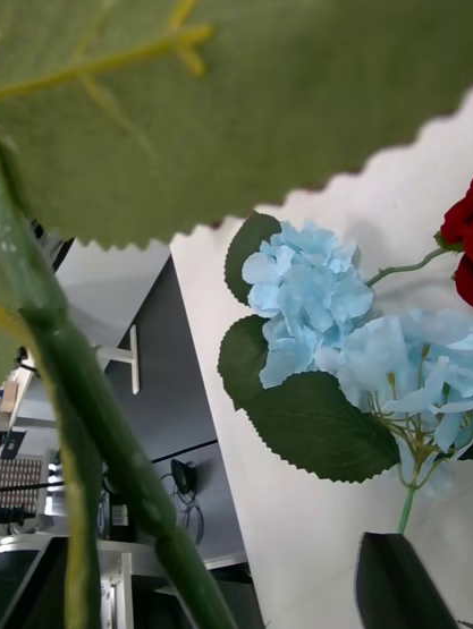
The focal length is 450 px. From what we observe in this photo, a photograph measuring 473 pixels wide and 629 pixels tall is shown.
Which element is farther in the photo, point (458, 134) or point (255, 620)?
point (255, 620)

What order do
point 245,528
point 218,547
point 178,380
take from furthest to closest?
point 178,380
point 218,547
point 245,528

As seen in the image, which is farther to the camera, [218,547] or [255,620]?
[218,547]

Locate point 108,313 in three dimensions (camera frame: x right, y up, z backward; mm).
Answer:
(-1013, 8, -3483)

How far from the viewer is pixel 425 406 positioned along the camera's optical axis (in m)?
0.24

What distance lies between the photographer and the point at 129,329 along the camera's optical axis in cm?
362.8

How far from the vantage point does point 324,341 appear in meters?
0.40

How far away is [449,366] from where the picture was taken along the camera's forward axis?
259mm

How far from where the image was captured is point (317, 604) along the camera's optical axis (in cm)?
38.2

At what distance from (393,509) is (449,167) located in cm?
27.9

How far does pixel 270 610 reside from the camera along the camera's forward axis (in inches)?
16.90

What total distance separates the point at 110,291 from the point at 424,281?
3.19m

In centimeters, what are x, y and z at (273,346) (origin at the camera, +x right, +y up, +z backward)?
(3.3, -2.9, -40.1)

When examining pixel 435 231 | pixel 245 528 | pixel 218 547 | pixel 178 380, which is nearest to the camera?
pixel 435 231

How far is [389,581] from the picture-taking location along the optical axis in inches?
3.60

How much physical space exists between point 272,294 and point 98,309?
323.8cm

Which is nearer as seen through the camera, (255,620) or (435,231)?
(435,231)

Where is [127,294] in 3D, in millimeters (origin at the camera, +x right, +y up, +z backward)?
(-840, 156, -3410)

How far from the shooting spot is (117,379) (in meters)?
3.67

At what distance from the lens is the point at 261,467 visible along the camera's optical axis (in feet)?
1.62

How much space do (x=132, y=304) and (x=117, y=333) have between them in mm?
332

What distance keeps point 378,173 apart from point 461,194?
0.338ft

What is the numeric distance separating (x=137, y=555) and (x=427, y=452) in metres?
0.41
